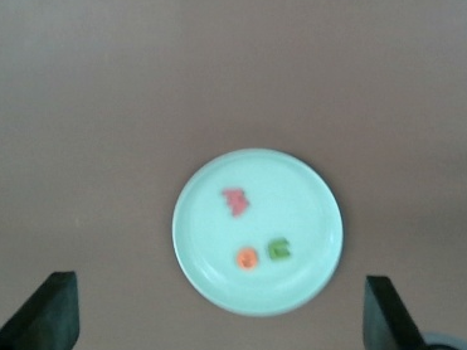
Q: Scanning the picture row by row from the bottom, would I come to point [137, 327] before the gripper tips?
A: Yes.
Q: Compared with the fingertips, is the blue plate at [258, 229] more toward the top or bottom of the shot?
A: Top.
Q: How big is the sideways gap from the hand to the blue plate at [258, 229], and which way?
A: 1.6 cm right.
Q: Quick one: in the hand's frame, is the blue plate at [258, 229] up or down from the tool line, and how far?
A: 13.4 cm down.
